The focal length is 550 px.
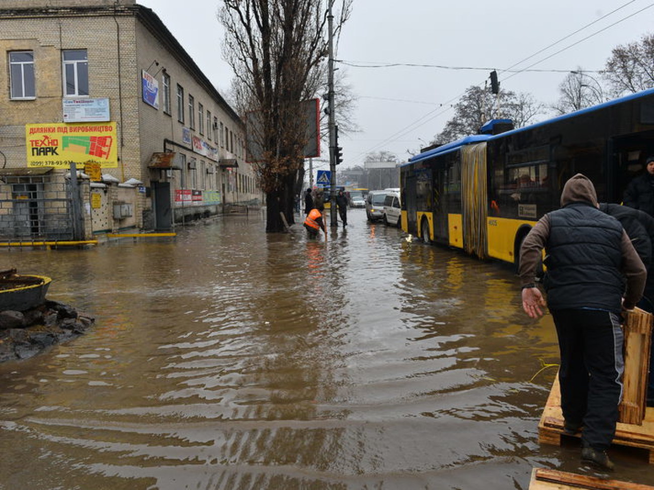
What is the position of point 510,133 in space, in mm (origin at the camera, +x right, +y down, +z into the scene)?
(3616, -2192, 10836)

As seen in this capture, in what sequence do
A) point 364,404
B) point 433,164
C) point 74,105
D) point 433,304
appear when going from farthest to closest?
1. point 74,105
2. point 433,164
3. point 433,304
4. point 364,404

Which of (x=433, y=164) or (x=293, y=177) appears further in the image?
(x=293, y=177)

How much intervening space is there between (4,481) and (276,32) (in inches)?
844

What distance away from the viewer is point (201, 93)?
37000 millimetres

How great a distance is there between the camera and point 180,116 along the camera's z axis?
101 ft

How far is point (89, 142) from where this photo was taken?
2253 cm

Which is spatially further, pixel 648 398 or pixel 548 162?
pixel 548 162

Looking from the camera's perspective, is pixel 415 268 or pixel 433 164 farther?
pixel 433 164

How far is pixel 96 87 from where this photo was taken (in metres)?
22.6

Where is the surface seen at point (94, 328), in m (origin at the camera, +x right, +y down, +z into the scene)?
(-2.90, 1.04, 6.88)

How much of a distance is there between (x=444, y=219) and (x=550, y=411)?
12001mm

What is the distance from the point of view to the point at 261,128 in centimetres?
2295

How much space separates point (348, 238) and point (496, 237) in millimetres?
9619

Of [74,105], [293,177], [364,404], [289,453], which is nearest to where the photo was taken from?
[289,453]

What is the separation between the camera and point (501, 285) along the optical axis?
962 cm

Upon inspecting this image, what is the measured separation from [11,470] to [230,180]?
4713 centimetres

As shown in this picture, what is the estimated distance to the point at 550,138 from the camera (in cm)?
921

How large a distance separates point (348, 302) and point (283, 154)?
51.9 feet

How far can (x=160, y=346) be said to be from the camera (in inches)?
238

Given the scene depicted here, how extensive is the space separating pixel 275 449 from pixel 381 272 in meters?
8.07

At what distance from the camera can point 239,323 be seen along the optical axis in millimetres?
7008

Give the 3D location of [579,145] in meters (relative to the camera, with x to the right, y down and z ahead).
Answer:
(3.78, -1.49, 8.23)
